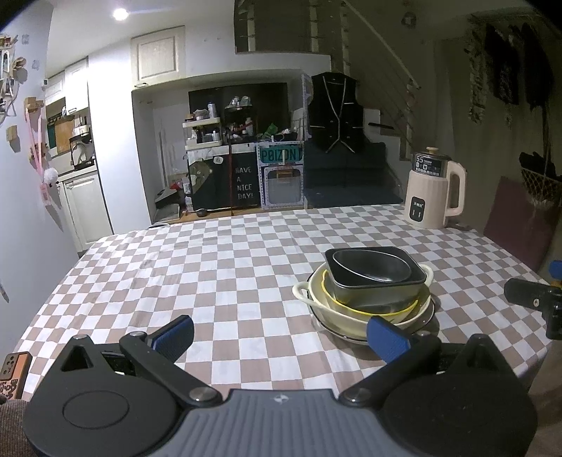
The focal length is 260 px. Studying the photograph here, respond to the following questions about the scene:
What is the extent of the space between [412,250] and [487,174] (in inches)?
83.15

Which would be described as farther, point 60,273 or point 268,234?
point 60,273

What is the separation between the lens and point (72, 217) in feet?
5.778

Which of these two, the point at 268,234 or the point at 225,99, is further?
the point at 225,99

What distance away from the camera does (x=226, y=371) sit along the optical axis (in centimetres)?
29.1

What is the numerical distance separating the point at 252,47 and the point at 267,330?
2010 mm

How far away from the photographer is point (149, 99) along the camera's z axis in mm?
1772

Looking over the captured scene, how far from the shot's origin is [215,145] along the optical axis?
1.888 metres

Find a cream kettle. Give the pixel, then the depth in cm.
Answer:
(436, 190), 56.8 cm

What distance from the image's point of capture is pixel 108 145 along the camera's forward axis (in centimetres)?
159.3

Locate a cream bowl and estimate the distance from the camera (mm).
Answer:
(350, 320), 282 mm

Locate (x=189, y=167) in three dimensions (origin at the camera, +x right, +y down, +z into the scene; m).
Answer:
(-0.735, -0.711, 1.939)

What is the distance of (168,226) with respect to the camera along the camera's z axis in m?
0.704

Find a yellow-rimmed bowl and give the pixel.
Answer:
(382, 309)

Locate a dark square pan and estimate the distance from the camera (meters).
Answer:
(376, 291), 0.294 meters

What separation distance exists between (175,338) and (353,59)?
7.353ft

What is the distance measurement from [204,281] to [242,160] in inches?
66.79

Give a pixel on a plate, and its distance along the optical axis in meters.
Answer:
(429, 310), 0.306 meters

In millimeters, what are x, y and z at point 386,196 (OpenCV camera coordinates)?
(815, -462, 1884)

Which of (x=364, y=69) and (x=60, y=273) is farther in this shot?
(x=364, y=69)

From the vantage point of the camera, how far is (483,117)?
4.841 ft

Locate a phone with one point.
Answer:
[13, 374]

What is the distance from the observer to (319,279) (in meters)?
0.363
